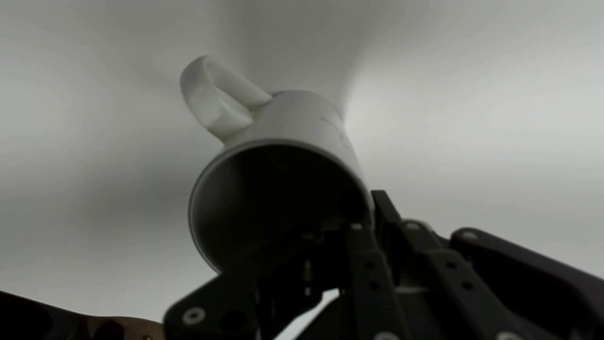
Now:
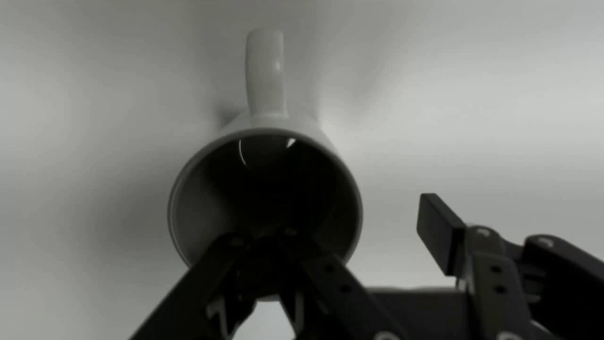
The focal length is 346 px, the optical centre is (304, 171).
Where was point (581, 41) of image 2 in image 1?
[586, 143]
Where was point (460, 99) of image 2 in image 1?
[461, 166]
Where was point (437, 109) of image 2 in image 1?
[438, 169]
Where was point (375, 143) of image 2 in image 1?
[374, 184]
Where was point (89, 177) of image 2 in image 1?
[111, 157]
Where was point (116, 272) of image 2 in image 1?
[123, 234]
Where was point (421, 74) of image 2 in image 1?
[432, 138]
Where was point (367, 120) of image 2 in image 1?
[373, 164]
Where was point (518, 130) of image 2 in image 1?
[504, 201]
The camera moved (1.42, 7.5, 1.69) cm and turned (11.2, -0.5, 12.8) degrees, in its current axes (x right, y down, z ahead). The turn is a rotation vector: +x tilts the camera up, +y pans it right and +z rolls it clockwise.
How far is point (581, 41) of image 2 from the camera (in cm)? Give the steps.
Match in image 1: (586, 143)
Lens distortion: small
Corrected for the turn = (586, 143) rotated by (-11.2, 0.5, -12.8) degrees = (581, 148)
Shift in y = 148 - 41 = 107 px
Pixels from centre = 148 - 171 = -23 px
Depth = (focal length × move down - pixels from centre × move ahead) / shift = (346 × 7.5 - (-23) × 1.69) / 107 = (2595 - (-38.87)) / 107 = 2633.87 / 107 = 24.6 cm
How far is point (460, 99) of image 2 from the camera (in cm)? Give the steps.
Match in image 1: (461, 166)
Lens distortion: small
Corrected for the turn = (461, 166) rotated by (-11.2, 0.5, -12.8) degrees = (468, 198)
Shift in y = 198 - 99 = 99 px
Pixels from centre = 198 - 171 = 27 px
Depth = (focal length × move down - pixels from centre × move ahead) / shift = (346 × 7.5 - 27 × 1.69) / 99 = (2595 - 45.63) / 99 = 2549.37 / 99 = 25.8 cm
